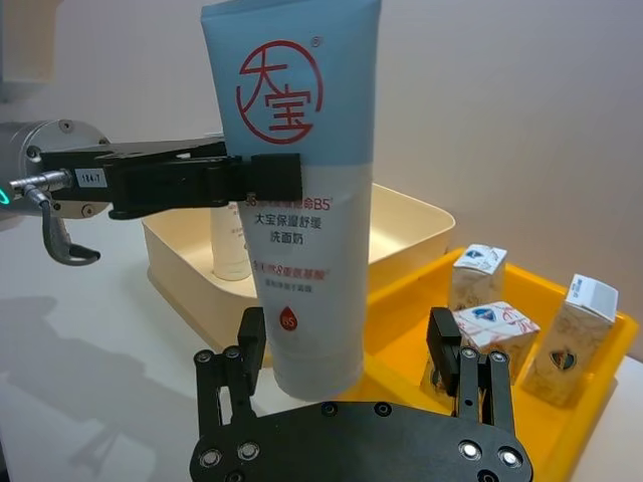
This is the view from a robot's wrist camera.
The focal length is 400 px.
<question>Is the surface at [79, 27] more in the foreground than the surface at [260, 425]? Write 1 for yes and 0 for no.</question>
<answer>0</answer>
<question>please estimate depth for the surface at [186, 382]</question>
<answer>About 33.4 cm</answer>
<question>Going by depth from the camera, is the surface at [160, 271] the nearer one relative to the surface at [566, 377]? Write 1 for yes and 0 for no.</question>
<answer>0</answer>
